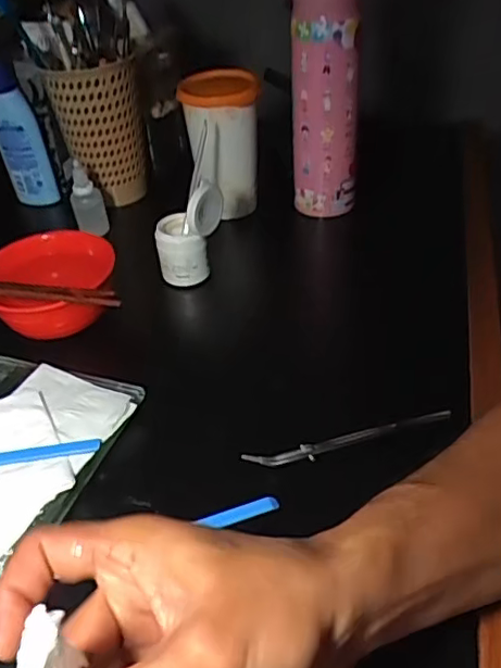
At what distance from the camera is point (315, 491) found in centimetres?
38.9

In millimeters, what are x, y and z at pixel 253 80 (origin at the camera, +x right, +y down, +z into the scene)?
(3, -226, 579)

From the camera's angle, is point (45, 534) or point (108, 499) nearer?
point (45, 534)

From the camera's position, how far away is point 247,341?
2.566ft

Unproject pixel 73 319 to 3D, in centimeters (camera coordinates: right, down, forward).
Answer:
(-13.5, -1.0, 48.2)

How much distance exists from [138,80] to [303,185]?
0.22 metres

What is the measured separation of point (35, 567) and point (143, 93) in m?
0.57

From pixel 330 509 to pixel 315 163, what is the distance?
342 millimetres

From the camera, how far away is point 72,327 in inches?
19.23

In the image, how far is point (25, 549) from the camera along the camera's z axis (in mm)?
245

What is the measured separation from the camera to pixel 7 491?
1.265 ft

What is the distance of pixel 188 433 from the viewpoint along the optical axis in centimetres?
89.1

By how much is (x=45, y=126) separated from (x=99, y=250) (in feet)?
0.67

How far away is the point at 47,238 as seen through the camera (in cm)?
53.5

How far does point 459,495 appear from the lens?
0.28 meters

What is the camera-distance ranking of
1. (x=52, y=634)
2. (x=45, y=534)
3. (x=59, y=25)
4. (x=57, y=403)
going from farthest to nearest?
1. (x=59, y=25)
2. (x=57, y=403)
3. (x=45, y=534)
4. (x=52, y=634)

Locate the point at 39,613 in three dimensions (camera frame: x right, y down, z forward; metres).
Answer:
(-0.068, 0.090, 0.199)

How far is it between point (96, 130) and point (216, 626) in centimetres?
52.4

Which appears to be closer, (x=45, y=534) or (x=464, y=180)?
(x=45, y=534)

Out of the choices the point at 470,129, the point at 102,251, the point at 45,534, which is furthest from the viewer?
the point at 470,129

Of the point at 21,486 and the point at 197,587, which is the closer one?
the point at 197,587

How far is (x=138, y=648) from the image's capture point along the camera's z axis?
0.25 m

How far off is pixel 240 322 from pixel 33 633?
57.3cm
